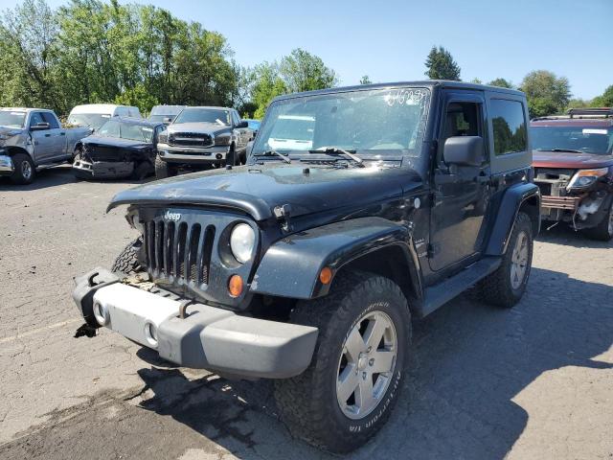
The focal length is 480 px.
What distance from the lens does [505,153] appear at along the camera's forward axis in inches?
179

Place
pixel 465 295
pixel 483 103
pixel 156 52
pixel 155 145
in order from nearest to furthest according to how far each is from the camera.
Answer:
pixel 483 103, pixel 465 295, pixel 155 145, pixel 156 52

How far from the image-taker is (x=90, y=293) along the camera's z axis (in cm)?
278

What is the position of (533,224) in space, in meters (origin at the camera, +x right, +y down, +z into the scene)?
(2.35, -0.05, 5.02)

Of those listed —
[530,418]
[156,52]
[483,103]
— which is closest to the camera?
[530,418]

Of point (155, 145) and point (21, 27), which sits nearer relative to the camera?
point (155, 145)

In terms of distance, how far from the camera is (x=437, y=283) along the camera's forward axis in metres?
3.58

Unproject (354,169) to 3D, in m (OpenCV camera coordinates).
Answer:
(0.33, -0.41, 3.27)

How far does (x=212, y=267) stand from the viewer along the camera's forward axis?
247 centimetres

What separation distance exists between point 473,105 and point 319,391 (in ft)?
9.41

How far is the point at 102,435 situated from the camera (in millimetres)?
2705

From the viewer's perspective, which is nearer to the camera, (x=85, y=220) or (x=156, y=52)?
(x=85, y=220)

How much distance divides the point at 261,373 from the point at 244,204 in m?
0.80

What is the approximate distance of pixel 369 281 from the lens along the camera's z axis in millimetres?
2508

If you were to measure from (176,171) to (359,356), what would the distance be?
11442 millimetres

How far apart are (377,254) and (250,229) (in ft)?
2.79

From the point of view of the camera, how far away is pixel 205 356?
86.0 inches

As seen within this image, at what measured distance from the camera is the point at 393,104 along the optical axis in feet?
11.6

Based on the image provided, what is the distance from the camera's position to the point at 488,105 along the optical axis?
14.0ft

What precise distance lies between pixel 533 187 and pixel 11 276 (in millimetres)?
5686

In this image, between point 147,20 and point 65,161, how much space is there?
39029 mm

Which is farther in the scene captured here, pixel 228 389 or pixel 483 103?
pixel 483 103

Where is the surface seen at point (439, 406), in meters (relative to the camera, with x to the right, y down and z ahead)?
(0.82, 1.09, 2.99)
